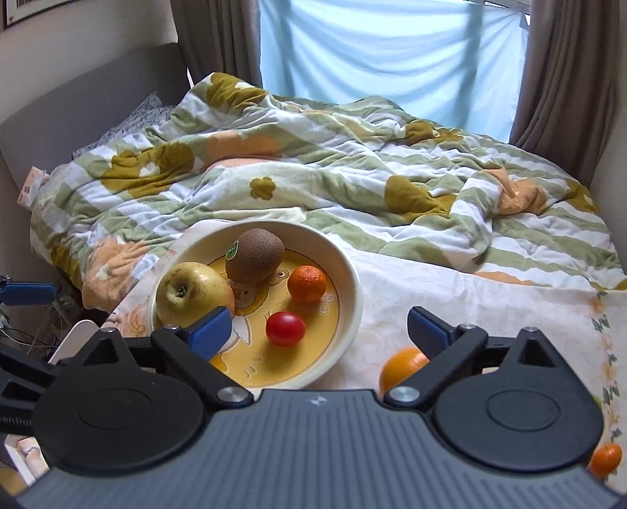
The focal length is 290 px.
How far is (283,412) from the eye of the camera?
52 millimetres

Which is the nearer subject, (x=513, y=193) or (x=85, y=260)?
(x=85, y=260)

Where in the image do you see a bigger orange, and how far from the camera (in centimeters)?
(399, 370), 18.7 centimeters

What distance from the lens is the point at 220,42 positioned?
1.12 metres

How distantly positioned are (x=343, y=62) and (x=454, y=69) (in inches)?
21.02

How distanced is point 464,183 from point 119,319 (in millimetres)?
818

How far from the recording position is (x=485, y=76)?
102.4 cm

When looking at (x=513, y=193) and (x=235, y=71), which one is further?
(x=235, y=71)

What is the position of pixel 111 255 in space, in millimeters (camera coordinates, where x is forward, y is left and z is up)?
(591, 505, -36)

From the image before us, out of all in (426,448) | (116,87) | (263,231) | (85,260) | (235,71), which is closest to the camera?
(426,448)

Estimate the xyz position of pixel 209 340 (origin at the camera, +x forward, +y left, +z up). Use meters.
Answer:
(0.104, 0.042, -0.039)

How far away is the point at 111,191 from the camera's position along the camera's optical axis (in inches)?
28.02

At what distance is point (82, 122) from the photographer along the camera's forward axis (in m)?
0.82

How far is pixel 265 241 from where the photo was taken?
0.912 feet

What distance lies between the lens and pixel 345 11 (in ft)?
3.44

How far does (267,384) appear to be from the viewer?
0.21 meters

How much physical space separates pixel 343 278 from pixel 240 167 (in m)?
0.57

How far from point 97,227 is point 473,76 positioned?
5.151 ft
